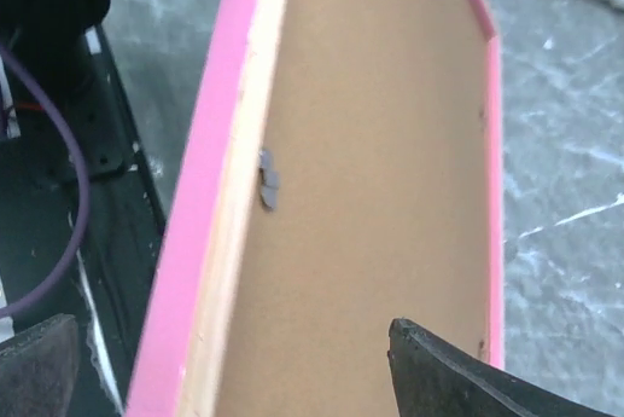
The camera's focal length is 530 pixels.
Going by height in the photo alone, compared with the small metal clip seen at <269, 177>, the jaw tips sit lower.
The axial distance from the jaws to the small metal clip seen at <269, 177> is 0.07 m.
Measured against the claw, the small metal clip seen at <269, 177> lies right.
